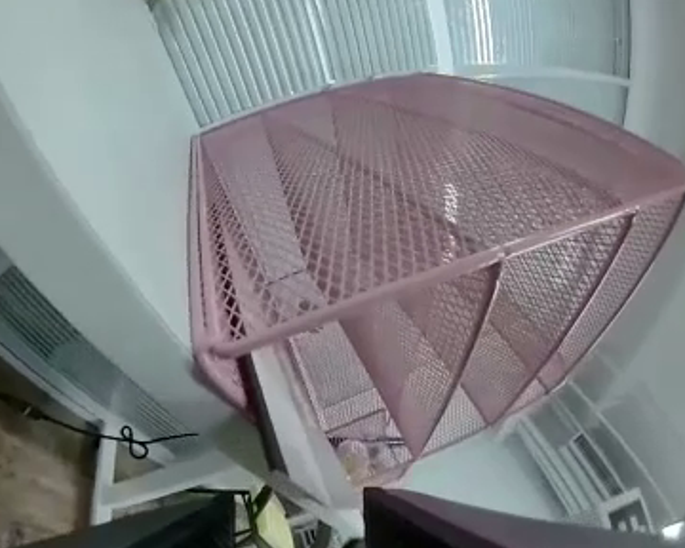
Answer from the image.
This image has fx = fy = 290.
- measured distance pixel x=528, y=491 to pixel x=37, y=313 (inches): 149.7
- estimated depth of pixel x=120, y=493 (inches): 18.9
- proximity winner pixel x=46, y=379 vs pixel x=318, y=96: pixel x=318, y=96
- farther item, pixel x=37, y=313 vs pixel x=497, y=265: pixel x=37, y=313
